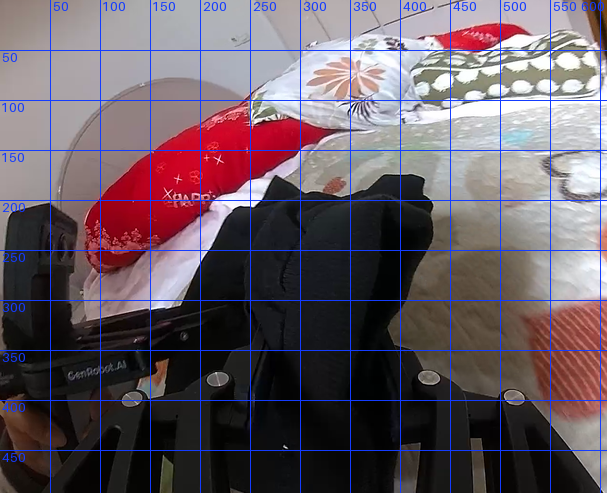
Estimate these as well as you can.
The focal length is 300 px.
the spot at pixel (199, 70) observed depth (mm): 1654
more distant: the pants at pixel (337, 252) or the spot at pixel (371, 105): spot at pixel (371, 105)
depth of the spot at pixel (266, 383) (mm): 91
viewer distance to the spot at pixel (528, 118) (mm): 332
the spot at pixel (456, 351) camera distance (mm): 182
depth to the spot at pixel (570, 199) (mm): 194
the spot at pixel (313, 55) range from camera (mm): 724
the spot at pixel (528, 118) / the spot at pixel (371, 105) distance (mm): 342
